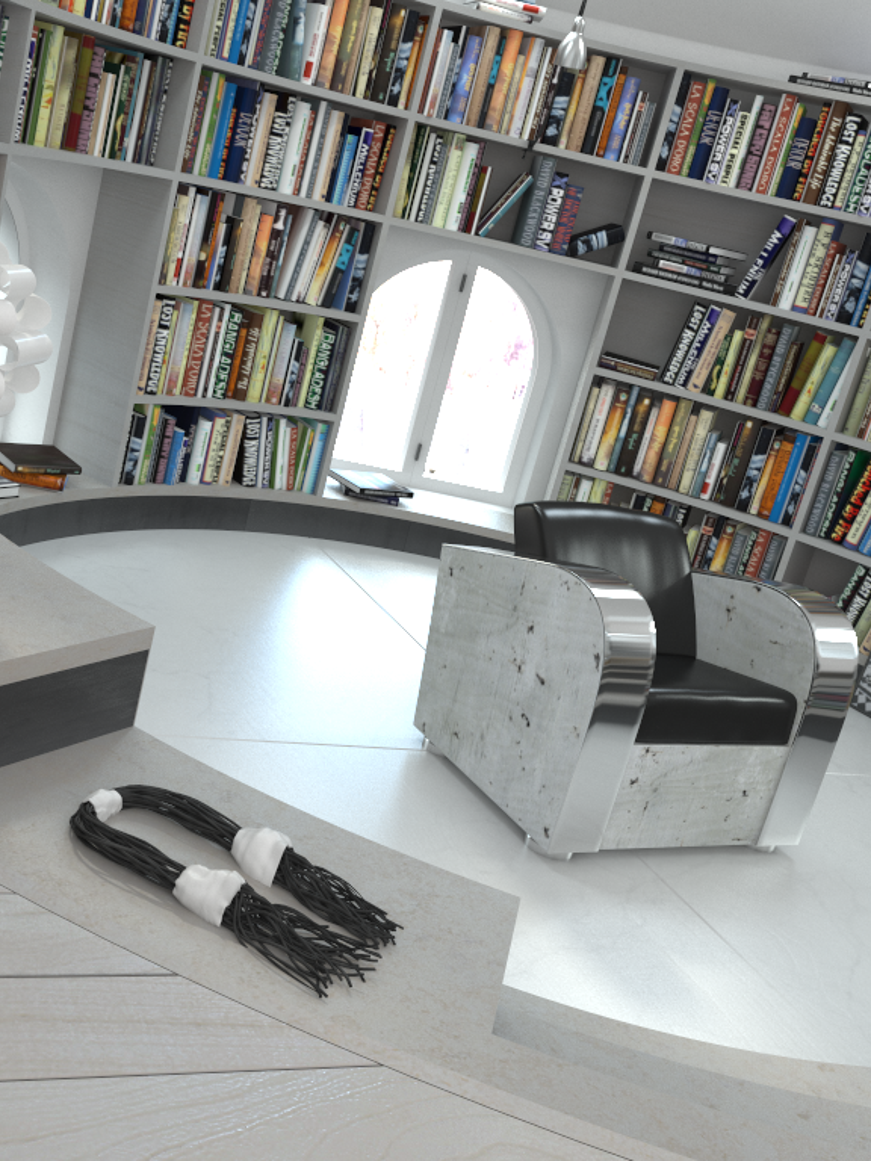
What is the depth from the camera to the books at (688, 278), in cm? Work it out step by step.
Edge pixels: (631, 266), (731, 290)
True size parallel to the image plane ~ 40.2 cm
Size in pixels = sqrt((731 - 631)**2 + (290 - 266)**2) = 103 px
Focal length ~ 1340 px
Distance from the camera = focal length * true size / size in pixels = 1340 * 40.2 / 103 = 523.0 cm
